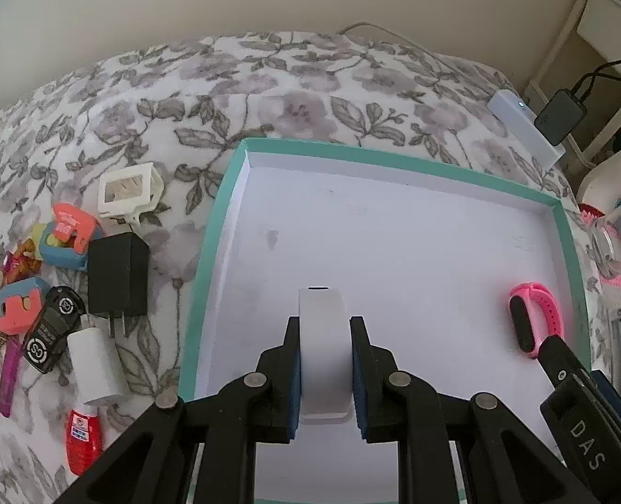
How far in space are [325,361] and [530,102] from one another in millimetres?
598

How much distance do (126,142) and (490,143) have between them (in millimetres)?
386

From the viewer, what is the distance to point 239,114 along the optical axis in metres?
0.242

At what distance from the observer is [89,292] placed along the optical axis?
146 mm

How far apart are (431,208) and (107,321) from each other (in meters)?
0.260

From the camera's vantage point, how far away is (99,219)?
196 mm

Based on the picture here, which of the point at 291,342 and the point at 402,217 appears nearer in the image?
the point at 291,342

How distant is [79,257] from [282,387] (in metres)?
0.189

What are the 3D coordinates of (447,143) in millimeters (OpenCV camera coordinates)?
(135, -109, 248)

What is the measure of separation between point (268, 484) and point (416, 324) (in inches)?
5.53

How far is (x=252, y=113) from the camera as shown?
0.243 meters

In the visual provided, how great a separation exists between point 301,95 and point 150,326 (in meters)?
0.242

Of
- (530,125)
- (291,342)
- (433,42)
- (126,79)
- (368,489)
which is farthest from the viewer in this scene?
(433,42)

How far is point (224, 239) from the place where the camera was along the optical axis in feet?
0.607

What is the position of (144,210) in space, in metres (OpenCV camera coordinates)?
(-0.124, -0.031, 0.188)

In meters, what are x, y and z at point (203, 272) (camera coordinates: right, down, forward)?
(-0.062, 0.012, 0.157)

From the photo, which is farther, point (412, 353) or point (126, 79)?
point (126, 79)

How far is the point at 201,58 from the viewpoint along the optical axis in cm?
29.2

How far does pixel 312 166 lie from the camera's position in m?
0.211

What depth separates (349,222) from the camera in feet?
0.660

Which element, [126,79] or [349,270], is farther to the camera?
[126,79]

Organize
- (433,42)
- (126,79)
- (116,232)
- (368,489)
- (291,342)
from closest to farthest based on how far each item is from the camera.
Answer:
(291,342) → (368,489) → (116,232) → (126,79) → (433,42)

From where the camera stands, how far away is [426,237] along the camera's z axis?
20.0 centimetres
